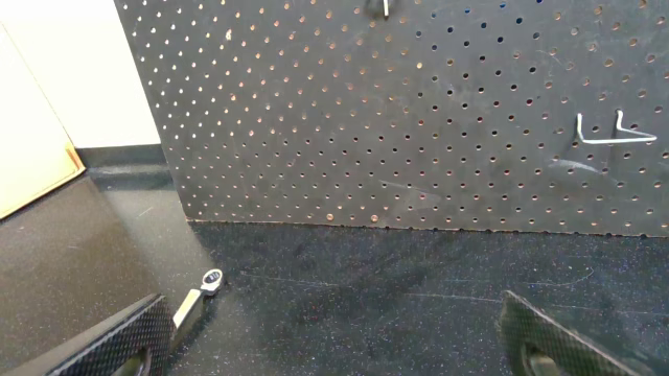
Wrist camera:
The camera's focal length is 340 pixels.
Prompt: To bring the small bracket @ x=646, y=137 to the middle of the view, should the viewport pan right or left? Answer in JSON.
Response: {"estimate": "right"}

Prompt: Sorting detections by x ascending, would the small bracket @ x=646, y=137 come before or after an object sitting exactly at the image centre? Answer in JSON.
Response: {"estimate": "after"}

